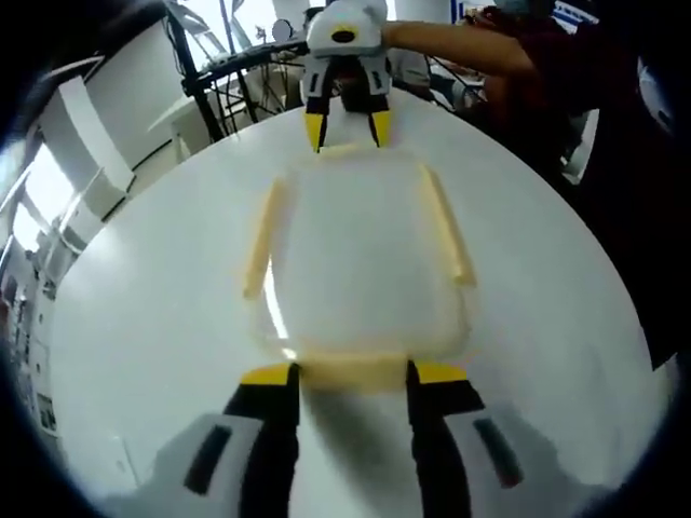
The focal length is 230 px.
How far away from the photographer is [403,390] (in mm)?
117

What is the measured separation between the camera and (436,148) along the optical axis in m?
0.238

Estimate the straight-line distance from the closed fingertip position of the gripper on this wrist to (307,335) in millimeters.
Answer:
31

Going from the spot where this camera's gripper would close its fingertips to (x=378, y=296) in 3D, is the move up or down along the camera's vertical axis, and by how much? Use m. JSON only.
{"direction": "up", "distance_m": 0.025}

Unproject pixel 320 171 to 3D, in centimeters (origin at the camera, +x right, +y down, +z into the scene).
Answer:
(-3.2, -9.5, 23.2)

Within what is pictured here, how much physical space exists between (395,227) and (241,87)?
1404 mm

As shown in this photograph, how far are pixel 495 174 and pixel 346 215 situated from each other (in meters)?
0.178

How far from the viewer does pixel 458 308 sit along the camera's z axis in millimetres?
139

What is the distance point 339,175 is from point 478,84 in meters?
0.971

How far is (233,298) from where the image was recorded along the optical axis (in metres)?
0.162

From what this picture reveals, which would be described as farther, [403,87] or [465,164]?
[403,87]

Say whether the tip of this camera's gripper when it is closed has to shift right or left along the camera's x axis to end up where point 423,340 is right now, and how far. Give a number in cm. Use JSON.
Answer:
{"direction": "right", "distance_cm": 4.9}

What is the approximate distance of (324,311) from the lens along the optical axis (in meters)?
0.150

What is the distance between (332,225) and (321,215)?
0.62 inches

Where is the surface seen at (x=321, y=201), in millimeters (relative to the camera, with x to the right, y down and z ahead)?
(-26, -53, 205)

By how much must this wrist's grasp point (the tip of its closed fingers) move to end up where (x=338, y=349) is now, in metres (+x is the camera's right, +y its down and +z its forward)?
(-0.004, 0.006, 0.011)

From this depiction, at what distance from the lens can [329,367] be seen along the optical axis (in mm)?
129

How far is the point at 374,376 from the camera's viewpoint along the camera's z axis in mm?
124

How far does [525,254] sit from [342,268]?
15.6cm

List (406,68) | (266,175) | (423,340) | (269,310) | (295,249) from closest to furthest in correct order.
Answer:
(423,340) → (269,310) → (295,249) → (266,175) → (406,68)

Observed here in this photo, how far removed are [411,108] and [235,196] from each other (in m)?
0.307

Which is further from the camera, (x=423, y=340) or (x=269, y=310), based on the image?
(x=269, y=310)

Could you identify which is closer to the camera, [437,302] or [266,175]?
[437,302]

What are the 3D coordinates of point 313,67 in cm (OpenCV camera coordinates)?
(-4.2, -22.6, 19.5)

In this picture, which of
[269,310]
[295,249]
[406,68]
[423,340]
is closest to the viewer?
[423,340]

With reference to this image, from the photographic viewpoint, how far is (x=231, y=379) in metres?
0.128

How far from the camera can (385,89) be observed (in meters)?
0.204
